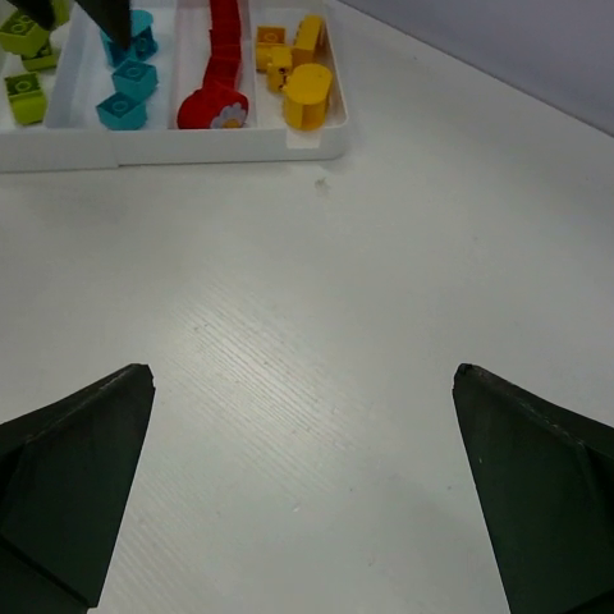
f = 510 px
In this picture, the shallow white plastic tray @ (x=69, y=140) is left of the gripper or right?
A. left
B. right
A. left
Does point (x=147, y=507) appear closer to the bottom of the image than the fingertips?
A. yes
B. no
A. yes
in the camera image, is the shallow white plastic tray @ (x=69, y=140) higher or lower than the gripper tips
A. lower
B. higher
B. higher
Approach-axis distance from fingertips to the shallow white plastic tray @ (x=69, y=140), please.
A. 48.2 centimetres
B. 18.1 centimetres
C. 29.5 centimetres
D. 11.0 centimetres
C. 29.5 centimetres
